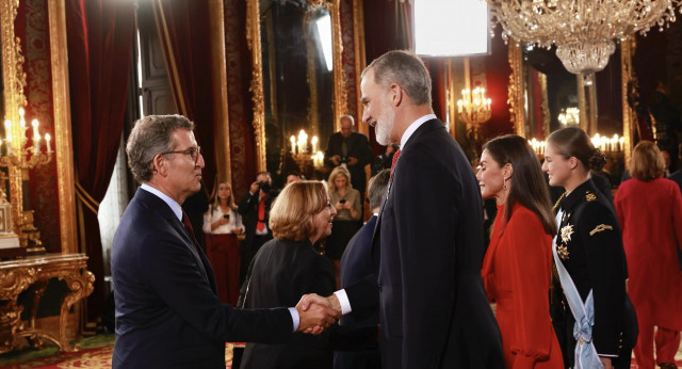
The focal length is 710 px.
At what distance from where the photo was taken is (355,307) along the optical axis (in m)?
2.72

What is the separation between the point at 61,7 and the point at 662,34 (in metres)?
9.83

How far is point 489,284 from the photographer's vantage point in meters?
2.62

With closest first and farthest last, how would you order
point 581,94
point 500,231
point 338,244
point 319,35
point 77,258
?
point 500,231 < point 77,258 < point 338,244 < point 319,35 < point 581,94

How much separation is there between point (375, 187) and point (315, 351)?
3.57ft

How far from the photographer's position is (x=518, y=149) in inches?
107

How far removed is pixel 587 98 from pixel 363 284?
1055 centimetres

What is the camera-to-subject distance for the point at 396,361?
1960 mm

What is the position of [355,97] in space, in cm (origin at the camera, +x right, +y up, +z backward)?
(22, 132, -1073)

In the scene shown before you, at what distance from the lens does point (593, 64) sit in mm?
7676

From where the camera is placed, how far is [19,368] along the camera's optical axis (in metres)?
5.66

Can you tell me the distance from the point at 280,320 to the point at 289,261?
0.44m

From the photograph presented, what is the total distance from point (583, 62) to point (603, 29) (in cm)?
42

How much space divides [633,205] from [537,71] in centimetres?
775

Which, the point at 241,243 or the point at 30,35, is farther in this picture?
the point at 241,243

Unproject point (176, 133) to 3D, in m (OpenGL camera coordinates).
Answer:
(-0.54, 0.17, -2.33)

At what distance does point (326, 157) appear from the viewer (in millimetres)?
8961

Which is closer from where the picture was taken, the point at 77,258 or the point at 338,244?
the point at 77,258

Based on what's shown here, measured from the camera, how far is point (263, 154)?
8.83 m

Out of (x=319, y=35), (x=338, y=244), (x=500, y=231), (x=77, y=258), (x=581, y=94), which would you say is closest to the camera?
(x=500, y=231)

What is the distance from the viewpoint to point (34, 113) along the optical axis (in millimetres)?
6719

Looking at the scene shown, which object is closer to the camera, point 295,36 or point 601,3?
point 601,3

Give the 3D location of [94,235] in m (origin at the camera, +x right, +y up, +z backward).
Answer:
(-2.51, -0.51, -7.17)
